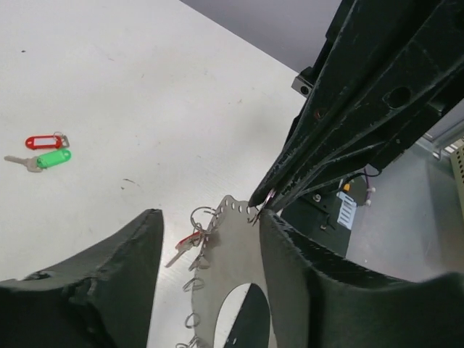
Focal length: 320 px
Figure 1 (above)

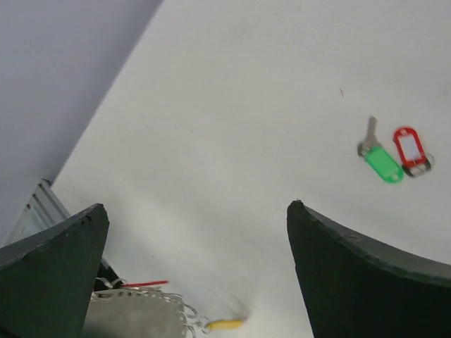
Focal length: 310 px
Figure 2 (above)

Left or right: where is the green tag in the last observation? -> right
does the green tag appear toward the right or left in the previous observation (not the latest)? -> left
